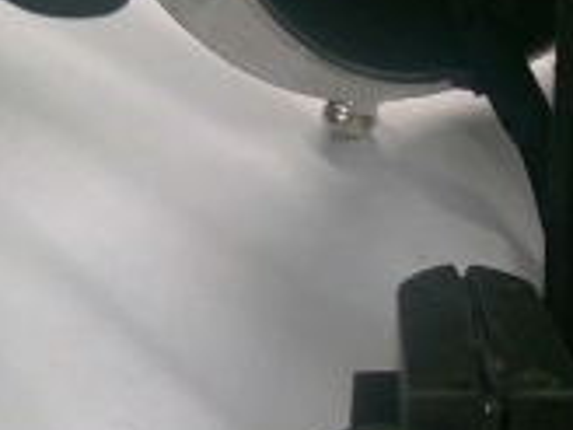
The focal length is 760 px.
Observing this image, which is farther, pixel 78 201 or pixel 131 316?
pixel 78 201

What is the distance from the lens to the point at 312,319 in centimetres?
14.4

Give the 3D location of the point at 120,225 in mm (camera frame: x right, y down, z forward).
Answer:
(-34, 3, 165)

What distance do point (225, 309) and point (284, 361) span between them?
0.056 ft

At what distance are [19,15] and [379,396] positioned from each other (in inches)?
6.85

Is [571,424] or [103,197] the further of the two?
[103,197]

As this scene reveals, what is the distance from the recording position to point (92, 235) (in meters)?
0.16

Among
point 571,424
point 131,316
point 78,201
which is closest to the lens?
point 571,424

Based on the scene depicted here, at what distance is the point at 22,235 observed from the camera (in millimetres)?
166

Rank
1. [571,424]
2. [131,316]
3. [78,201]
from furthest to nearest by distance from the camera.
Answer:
[78,201] → [131,316] → [571,424]

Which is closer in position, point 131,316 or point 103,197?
point 131,316

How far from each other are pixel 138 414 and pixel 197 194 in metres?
0.05

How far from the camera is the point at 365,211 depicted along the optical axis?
160 mm

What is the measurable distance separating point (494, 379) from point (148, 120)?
13.1cm

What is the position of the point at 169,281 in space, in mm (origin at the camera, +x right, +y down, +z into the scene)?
(-22, 13, 154)

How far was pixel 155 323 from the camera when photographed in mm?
147

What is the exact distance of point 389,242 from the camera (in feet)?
0.51

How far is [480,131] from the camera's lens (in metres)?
0.17

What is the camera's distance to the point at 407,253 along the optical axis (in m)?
0.15

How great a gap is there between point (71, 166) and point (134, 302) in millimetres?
43

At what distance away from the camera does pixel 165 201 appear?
168 mm

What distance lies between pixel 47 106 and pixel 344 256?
0.09m

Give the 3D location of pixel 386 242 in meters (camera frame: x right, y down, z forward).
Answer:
(0.021, 0.006, 0.154)
